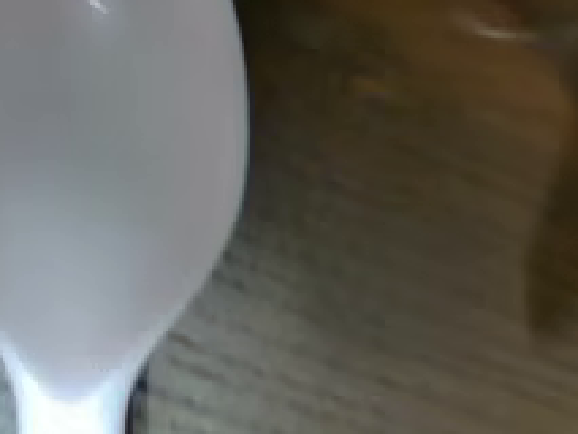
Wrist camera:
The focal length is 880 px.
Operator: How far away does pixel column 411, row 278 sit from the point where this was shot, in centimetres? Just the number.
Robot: 10.6
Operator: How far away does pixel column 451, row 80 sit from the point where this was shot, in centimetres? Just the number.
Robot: 9.4
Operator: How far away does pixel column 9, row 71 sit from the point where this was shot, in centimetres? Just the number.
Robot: 8.1
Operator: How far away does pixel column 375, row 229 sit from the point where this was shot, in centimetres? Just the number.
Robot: 10.2
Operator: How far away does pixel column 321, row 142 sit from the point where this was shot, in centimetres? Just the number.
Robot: 9.6
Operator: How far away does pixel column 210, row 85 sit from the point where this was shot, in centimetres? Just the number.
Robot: 8.6
